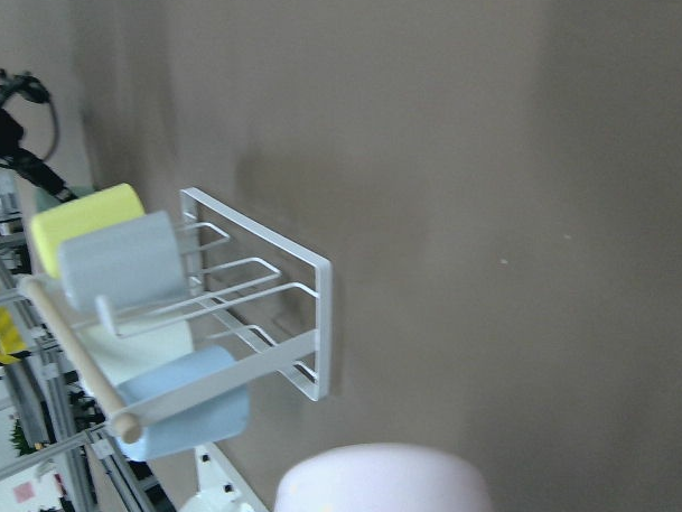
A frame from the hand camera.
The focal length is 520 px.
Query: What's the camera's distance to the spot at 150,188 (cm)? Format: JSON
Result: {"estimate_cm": 65.3}
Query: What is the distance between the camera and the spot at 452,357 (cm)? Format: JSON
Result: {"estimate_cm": 32.7}
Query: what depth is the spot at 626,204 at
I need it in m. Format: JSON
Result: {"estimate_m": 0.223}
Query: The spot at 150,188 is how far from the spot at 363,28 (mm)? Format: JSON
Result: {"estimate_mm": 430}
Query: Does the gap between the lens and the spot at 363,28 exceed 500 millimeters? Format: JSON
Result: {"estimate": false}
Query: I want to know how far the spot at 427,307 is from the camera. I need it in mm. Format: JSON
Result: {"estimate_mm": 332}
